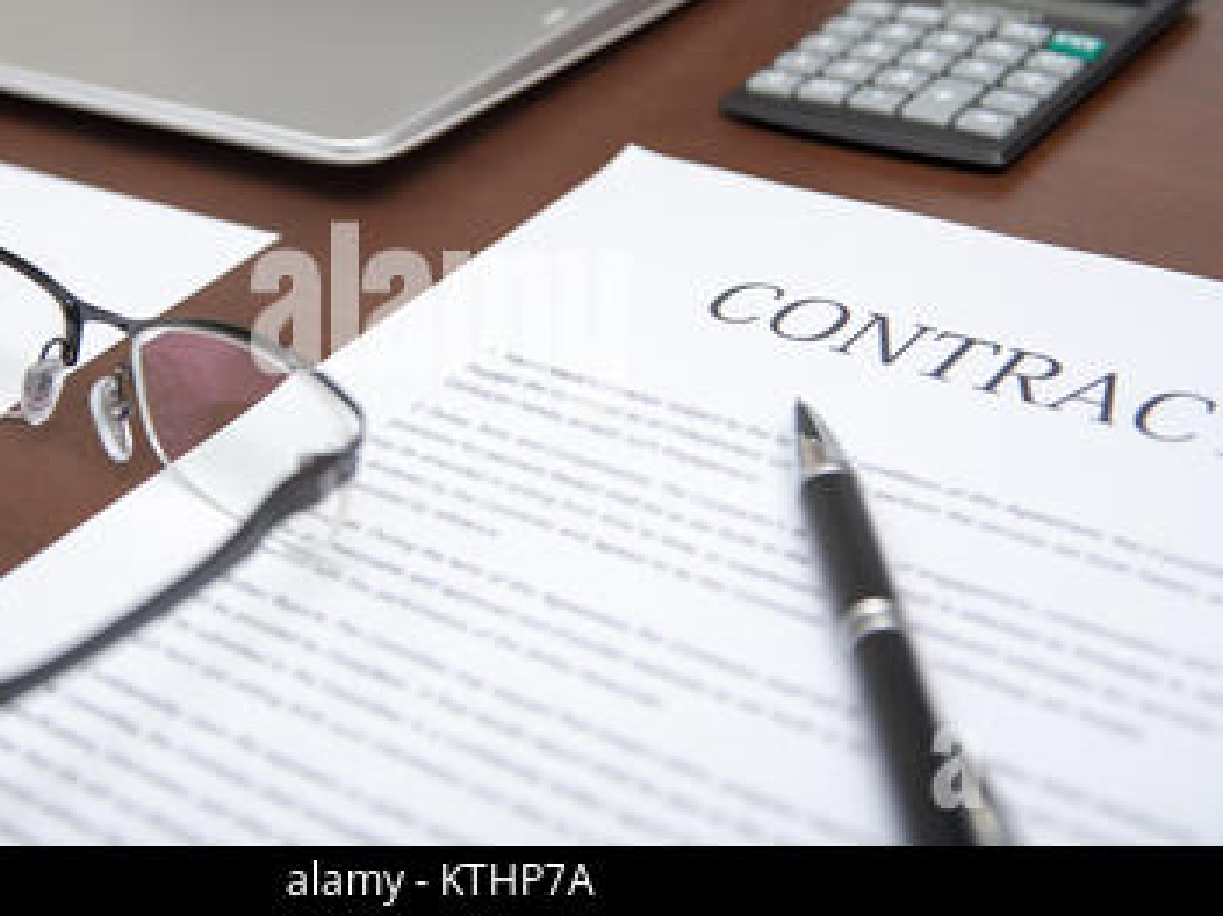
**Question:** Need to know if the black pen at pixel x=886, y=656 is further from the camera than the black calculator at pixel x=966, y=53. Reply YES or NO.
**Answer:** NO

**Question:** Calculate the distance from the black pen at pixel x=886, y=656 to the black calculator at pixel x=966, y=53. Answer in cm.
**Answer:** 18.7

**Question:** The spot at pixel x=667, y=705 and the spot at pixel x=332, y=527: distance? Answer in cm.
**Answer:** 6.7

